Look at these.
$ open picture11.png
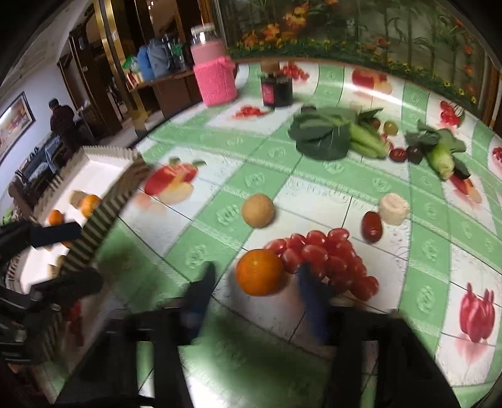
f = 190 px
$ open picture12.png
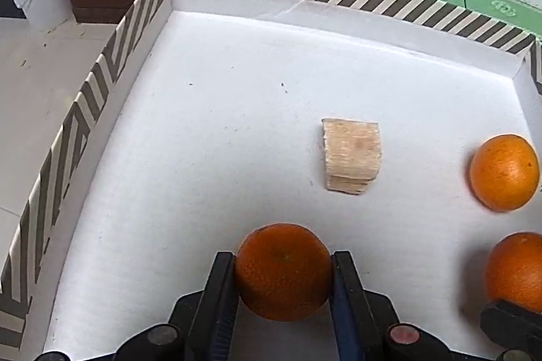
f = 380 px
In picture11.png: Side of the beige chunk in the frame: right.
